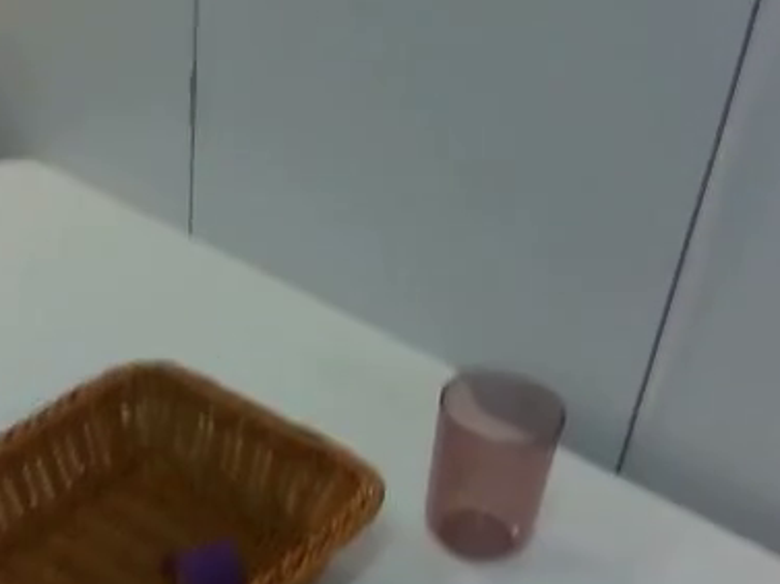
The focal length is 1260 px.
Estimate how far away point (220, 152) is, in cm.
100.1
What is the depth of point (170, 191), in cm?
106.4
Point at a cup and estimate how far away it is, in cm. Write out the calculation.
Pixel: (499, 421)
Edge pixels: (483, 557), (506, 374)
Span in pixels = √((506 − 483)² + (557 − 374)²) = 184 px
Physical span ≈ 10.8 cm
Depth = focal length × physical span / span in pixels = 1260 × 10.8 / 184 = 74.0 cm
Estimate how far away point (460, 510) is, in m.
0.73
